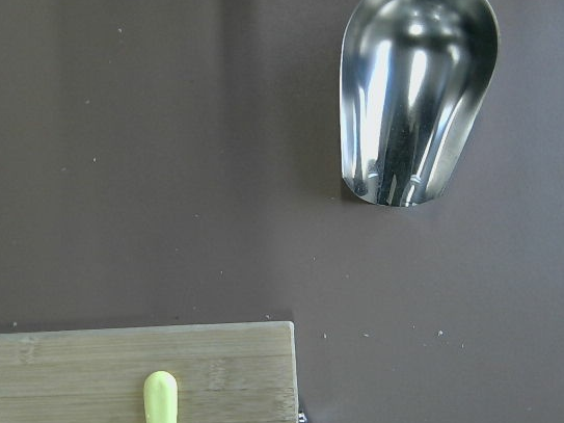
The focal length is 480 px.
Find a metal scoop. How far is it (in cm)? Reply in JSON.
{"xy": [422, 36], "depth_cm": 30.9}
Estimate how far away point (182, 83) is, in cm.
34.7
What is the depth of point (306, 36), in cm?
34.2
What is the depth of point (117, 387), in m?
0.33
